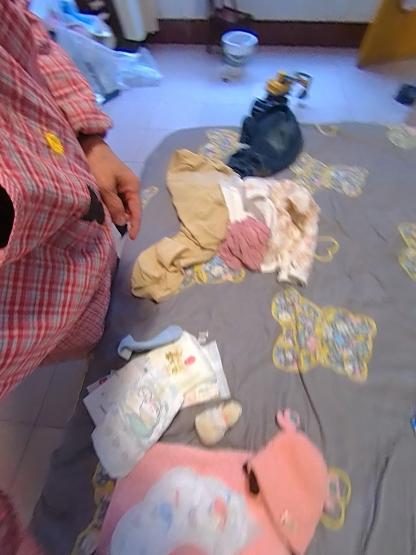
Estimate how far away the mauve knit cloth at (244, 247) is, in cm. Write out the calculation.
Opposite edges: (252, 217), (233, 270)
True size parallel to the image plane ~ 16.9 cm
Apparent size = sqrt((252 - 233)**2 + (270 - 217)**2) = 56 px
Focal length ~ 240 px
Distance from the camera = focal length * true size / apparent size = 240 * 16.9 / 56 = 72.4 cm
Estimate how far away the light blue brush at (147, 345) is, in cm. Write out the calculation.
Opposite edges: (117, 353), (179, 326)
True size parallel to the image plane ~ 16.8 cm
Apparent size = sqrt((179 - 117)**2 + (353 - 326)**2) = 68 px
Distance from the camera = focal length * true size / apparent size = 240 * 16.8 / 68 = 59.3 cm
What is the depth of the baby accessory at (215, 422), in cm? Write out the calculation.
Opposite edges: (197, 435), (241, 407)
True size parallel to the image plane ~ 11.2 cm
Apparent size = sqrt((241 - 197)**2 + (435 - 407)**2) = 52 px
Distance from the camera = focal length * true size / apparent size = 240 * 11.2 / 52 = 51.7 cm
